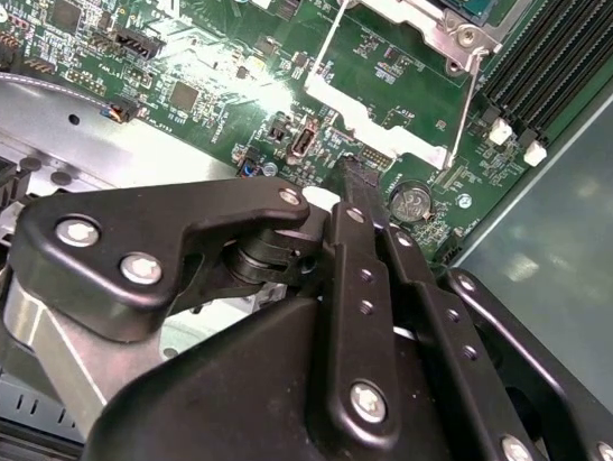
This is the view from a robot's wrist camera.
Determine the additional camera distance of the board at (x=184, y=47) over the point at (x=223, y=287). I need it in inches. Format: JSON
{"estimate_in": 3.3}
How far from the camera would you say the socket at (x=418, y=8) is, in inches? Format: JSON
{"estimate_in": 6.8}
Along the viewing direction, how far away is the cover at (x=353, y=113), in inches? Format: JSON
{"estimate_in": 5.9}
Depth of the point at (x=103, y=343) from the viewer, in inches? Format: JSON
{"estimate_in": 2.8}
